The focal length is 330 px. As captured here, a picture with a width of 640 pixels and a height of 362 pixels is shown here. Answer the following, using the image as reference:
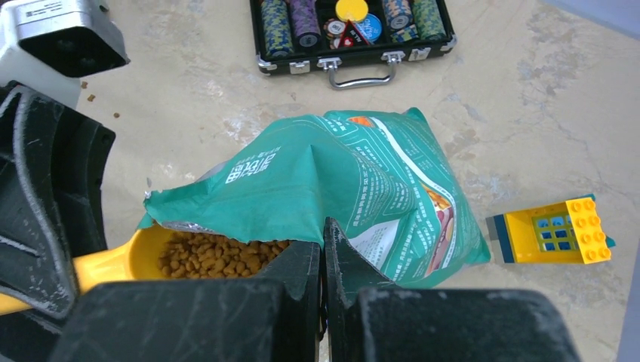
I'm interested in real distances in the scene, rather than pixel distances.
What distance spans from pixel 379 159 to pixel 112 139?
0.642 ft

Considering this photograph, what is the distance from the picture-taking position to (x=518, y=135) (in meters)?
0.497

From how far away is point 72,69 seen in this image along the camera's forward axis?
0.209m

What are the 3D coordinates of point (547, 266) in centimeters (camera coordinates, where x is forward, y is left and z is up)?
(45.1, -30.8, -11.3)

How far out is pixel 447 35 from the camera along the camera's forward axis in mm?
489

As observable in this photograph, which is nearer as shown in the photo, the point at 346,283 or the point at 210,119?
the point at 346,283

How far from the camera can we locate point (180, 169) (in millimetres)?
457

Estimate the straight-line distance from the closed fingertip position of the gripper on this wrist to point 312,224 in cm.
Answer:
3.6

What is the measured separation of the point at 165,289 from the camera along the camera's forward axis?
3.4cm

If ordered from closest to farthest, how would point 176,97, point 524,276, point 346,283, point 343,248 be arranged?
point 346,283 → point 343,248 → point 524,276 → point 176,97

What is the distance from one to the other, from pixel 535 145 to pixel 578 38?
0.733 feet

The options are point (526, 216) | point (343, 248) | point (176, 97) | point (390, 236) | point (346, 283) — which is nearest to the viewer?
point (346, 283)

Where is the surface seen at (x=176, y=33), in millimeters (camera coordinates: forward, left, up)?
(507, 233, 237)

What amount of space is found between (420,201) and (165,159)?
1.295 ft

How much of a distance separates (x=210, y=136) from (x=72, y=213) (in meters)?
0.277

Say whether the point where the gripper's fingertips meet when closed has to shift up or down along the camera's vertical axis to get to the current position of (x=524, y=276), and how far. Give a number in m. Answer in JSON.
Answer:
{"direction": "down", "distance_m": 0.099}

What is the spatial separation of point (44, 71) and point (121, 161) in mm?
282

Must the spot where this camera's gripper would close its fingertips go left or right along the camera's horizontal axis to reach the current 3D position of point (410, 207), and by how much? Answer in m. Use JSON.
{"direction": "right", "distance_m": 0.047}

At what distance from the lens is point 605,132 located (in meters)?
0.507

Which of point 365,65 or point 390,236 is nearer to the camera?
point 390,236

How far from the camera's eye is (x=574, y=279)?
449 mm

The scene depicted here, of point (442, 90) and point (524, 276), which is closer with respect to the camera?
point (524, 276)

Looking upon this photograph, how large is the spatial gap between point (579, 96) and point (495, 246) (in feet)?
0.966

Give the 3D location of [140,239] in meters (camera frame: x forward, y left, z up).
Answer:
(0.186, 0.106, -0.031)

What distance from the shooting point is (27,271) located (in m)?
0.172

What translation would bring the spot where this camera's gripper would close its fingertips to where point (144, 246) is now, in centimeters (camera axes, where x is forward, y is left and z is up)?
(4.0, 10.3, -0.9)

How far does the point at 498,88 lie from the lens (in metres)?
0.516
